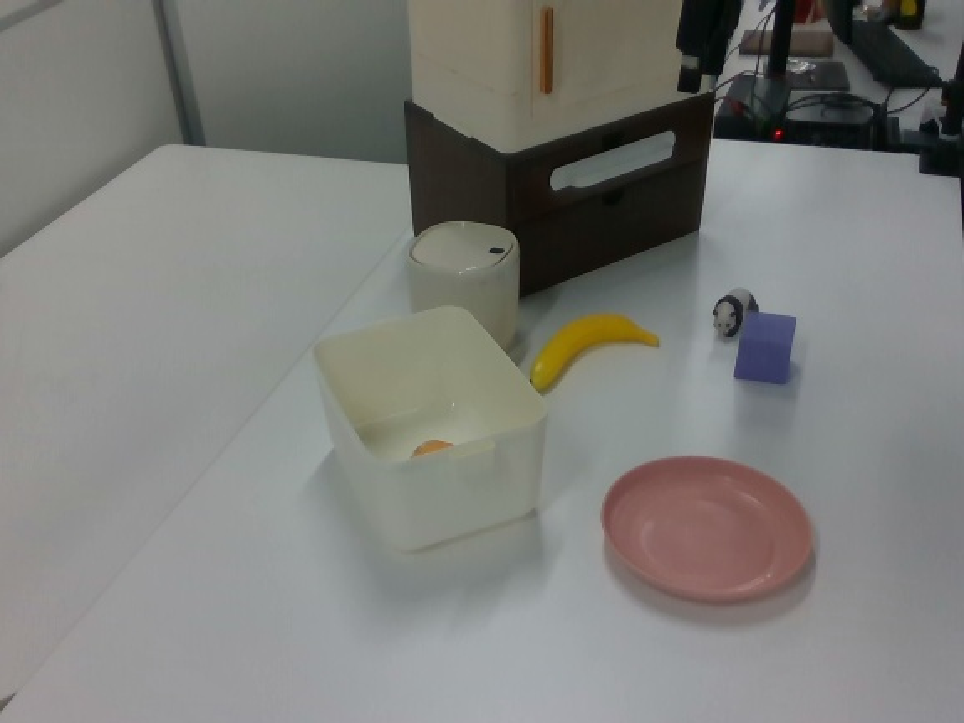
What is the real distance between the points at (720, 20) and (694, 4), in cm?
4.5
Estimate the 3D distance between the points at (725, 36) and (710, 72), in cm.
4.0
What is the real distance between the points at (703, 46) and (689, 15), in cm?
3.1
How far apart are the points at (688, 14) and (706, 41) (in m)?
0.037
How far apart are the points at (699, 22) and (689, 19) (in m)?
0.010
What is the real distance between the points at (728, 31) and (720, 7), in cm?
7.2
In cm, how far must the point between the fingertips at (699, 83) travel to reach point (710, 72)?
4.3
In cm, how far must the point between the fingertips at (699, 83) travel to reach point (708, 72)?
4.3
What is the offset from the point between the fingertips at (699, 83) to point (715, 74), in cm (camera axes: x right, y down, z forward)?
2.4, -1.9, 3.1
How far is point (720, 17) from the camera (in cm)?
100.3
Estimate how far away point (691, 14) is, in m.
0.979
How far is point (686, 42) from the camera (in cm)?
99.2
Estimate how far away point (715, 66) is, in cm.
109.9
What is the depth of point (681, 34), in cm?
98.9
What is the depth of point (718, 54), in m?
1.092
